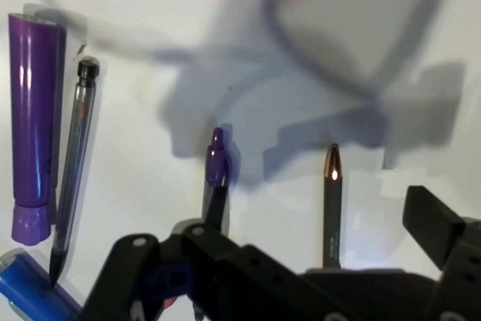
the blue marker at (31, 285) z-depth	20.3 cm
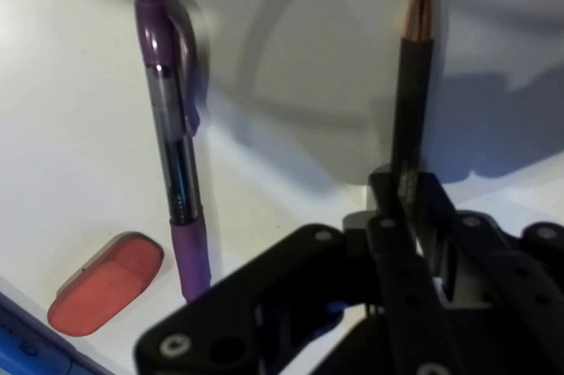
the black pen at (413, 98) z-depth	15.4 cm
